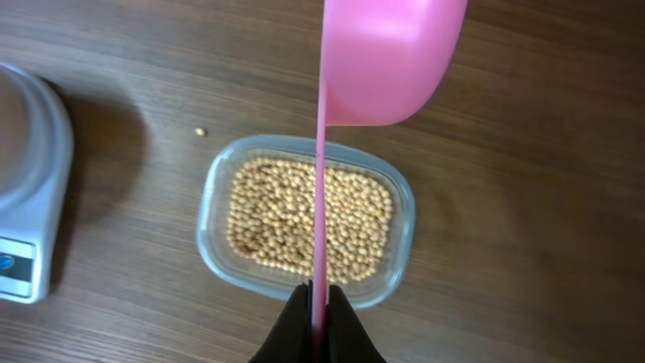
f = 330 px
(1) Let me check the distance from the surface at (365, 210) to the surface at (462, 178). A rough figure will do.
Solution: 107 millimeters.
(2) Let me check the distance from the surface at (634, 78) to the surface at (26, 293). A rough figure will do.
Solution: 615 millimeters.
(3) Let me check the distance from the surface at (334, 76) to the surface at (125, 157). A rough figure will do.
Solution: 289 millimeters.
